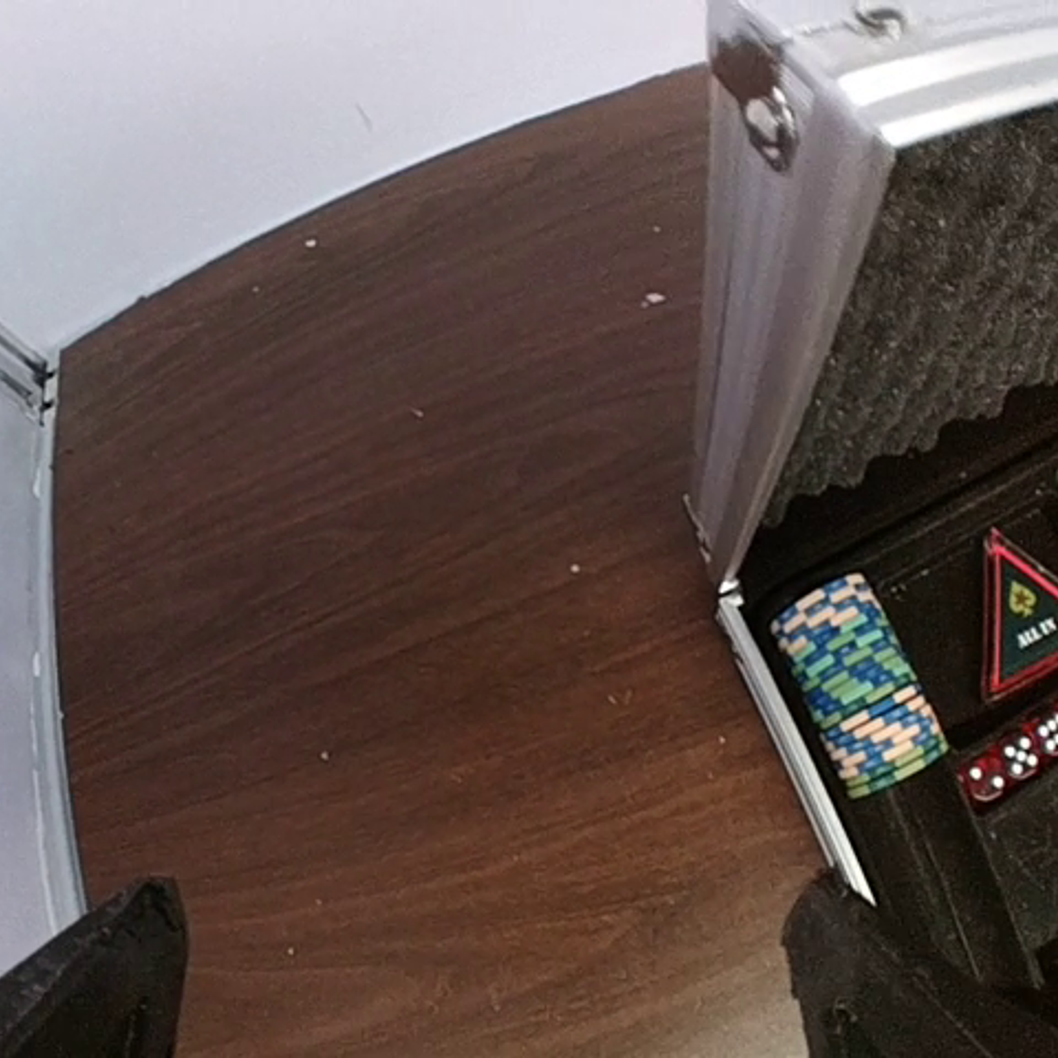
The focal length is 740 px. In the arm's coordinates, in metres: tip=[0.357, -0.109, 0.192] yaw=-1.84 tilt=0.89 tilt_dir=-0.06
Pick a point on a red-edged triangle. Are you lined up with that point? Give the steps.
Red-edged triangle: pixel (1043, 627)
Where the gripper would land, going straight down: (612, 885)
Error right in the image ≈ 0.177 m
Error up in the image ≈ 0.076 m
Image right, in the arm's axes = (cos(yaw), sin(yaw)) = (cos(-1.84), sin(-1.84)) = (-0.266, -0.964)
Image up, in the arm's axes = (-sin(yaw), cos(yaw)) = (0.964, -0.266)
Move = error right × image right + error up × image up = 0.177 × (-0.266, -0.964) + 0.076 × (0.964, -0.266) = (0.026, -0.191) m
Target = tip + move = (0.357, -0.109) + (0.026, -0.191) = (0.383, -0.300) m
Length of the move = √(0.026² + (-0.191)²) = 0.193 m
Lined up (within 0.02 m)? 0.193 ≥ 0.02, so no
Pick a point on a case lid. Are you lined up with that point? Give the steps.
Case lid: pixel (935, 203)
Where the gripper would land, going straight down: (612, 885)
Error right in the image ≈ 0.083 m
Error up in the image ≈ 0.101 m
Image right, in the arm's axes = (cos(yaw), sin(yaw)) = (cos(-1.84), sin(-1.84)) = (-0.266, -0.964)
Image up, in the arm's axes = (-sin(yaw), cos(yaw)) = (0.964, -0.266)
Move = error right × image right + error up × image up = 0.083 × (-0.266, -0.964) + 0.101 × (0.964, -0.266) = (0.075, -0.107) m
Target = tip + move = (0.357, -0.109) + (0.075, -0.107) = (0.432, -0.216) m
Length of the move = √(0.075² + (-0.107)²) = 0.131 m
Lined up (within 0.02 m)? 0.131 ≥ 0.02, so no
